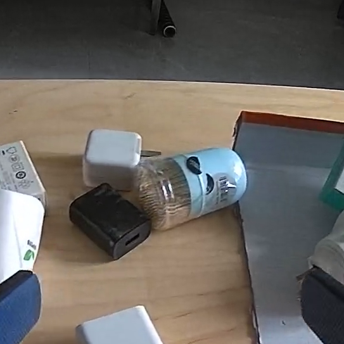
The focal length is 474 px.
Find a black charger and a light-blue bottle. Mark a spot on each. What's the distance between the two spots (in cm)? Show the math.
Black charger: at (110, 221), depth ≈ 28.6 cm
Light-blue bottle: at (190, 186), depth ≈ 29.1 cm
Offset across the image ≈ 5.3 cm
Depth offset = 29.1 - 28.6 = 0.5 cm
Total distance = sqrt(offset across the image^2 + depth offset^2) = sqrt(5.3^2 + 0.5^2) = 5.3 cm
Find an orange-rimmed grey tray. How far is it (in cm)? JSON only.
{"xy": [293, 236], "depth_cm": 31.6}
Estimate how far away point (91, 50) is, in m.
1.19
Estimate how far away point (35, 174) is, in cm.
30.1
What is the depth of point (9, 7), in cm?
132.6
